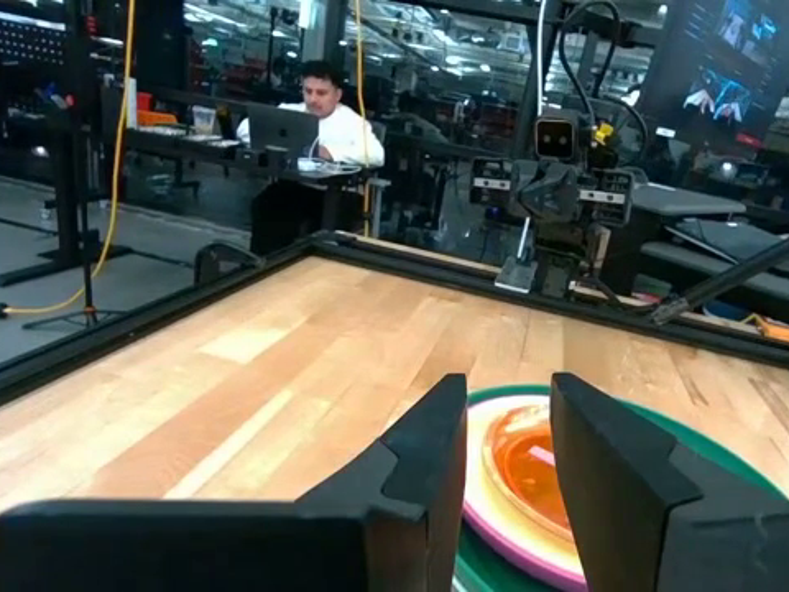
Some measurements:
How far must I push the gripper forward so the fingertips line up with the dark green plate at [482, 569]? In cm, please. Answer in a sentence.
Only counting the approach direction, the dark green plate at [482, 569] is forward of the fingertip plane by 11.3 centimeters.
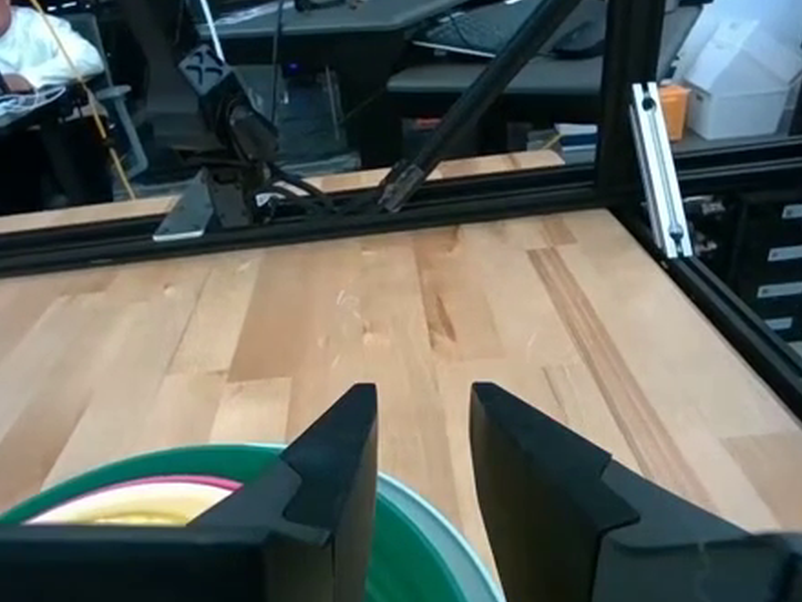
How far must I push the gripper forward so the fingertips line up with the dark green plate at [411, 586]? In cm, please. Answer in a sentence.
Only counting the approach direction, the dark green plate at [411, 586] is forward of the fingertip plane by 8.2 centimeters.
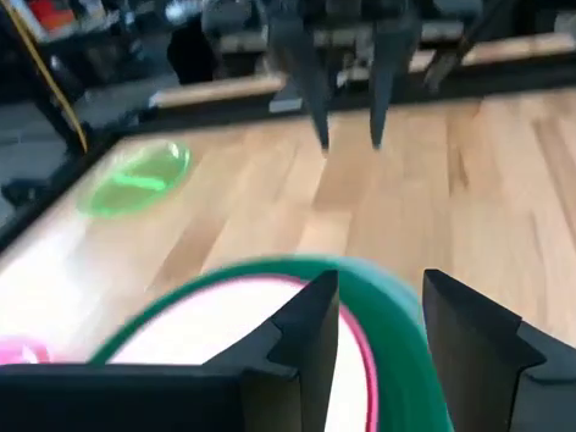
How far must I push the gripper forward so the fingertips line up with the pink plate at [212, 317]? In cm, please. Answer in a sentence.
Only counting the approach direction, the pink plate at [212, 317] is forward of the fingertip plane by 15.4 centimeters.
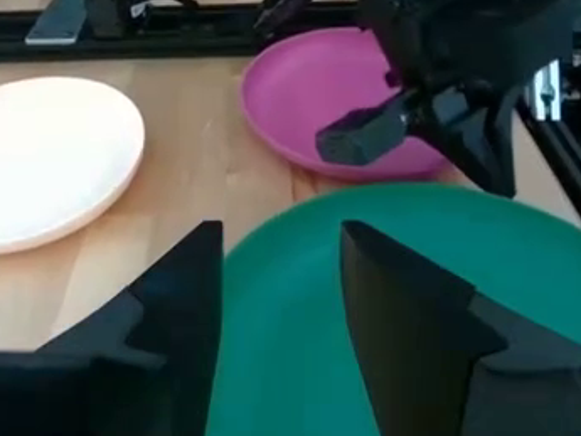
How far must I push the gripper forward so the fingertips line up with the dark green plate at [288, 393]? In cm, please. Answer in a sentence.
Only counting the approach direction, the dark green plate at [288, 393] is forward of the fingertip plane by 11.8 centimeters.
